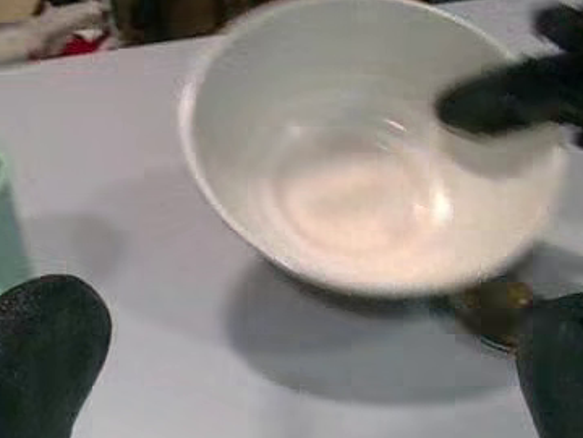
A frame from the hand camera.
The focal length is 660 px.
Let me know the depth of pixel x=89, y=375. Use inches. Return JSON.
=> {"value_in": 3.6}
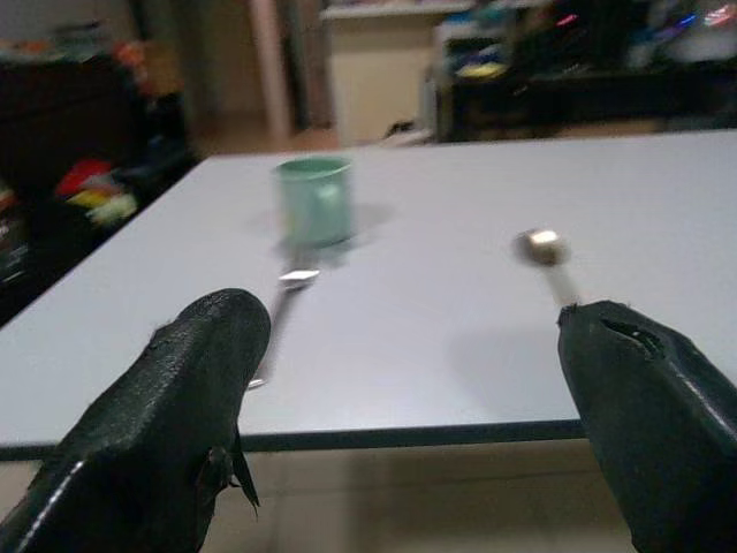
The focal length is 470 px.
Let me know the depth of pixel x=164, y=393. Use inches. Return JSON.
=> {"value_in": 2.5}
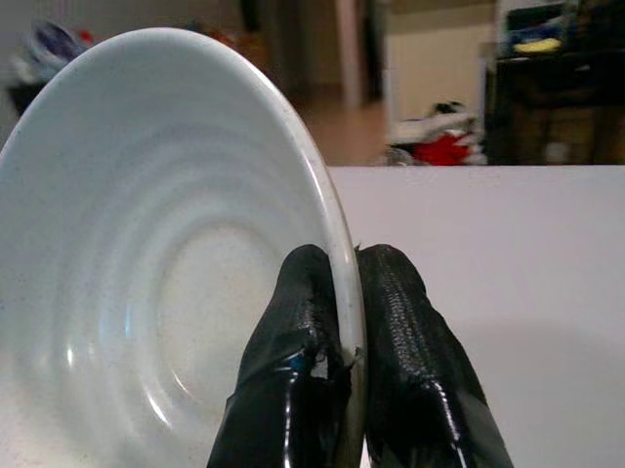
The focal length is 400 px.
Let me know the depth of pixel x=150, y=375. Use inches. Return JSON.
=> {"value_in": 5.7}
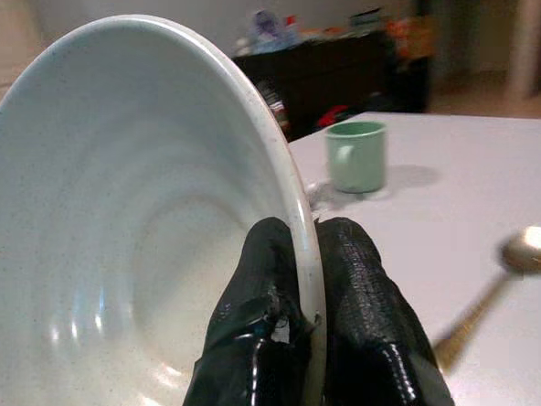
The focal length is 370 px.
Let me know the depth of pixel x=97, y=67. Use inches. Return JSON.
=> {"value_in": 4.6}
